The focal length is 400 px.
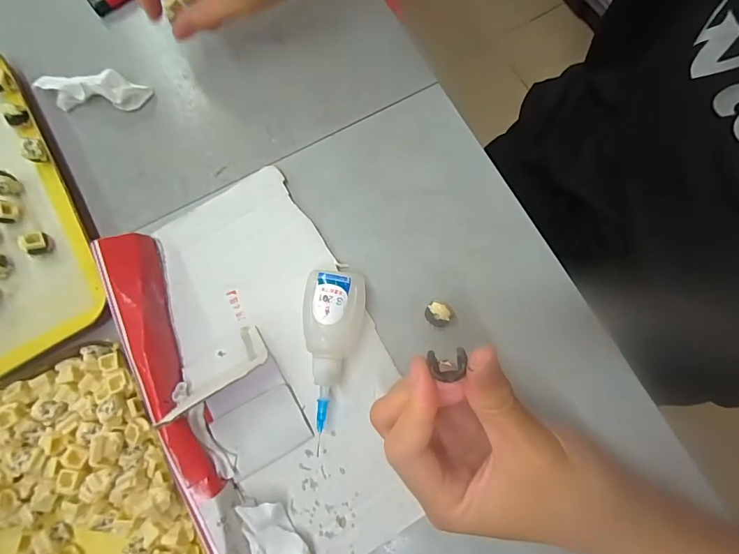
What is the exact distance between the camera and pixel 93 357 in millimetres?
237

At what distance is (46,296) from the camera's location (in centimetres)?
26.6

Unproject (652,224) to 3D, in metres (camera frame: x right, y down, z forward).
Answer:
(0.235, -0.044, 0.328)

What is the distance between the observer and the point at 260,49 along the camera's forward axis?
0.991 ft

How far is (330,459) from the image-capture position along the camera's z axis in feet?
0.768

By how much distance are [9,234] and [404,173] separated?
0.901ft

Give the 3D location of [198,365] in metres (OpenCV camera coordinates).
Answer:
(-0.106, 0.055, 0.245)

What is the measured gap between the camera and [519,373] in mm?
242

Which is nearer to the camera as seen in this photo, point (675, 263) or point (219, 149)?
point (219, 149)

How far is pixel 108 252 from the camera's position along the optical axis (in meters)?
0.244

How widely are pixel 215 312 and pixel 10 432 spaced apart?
0.426 ft

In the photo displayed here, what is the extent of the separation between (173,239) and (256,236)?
57mm

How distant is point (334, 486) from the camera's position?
0.756 ft

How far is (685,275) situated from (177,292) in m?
0.387

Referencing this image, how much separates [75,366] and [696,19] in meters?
0.443

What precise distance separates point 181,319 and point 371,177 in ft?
0.518

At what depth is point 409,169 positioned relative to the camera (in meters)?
0.276

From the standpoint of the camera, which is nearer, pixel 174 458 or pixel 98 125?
pixel 174 458

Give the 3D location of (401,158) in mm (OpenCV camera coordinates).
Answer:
(22, -84, 278)

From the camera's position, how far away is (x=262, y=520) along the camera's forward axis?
0.699 feet

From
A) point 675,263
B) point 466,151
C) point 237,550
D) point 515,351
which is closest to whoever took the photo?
point 237,550

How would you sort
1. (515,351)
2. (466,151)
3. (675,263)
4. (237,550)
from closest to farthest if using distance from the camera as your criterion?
1. (237,550)
2. (515,351)
3. (466,151)
4. (675,263)
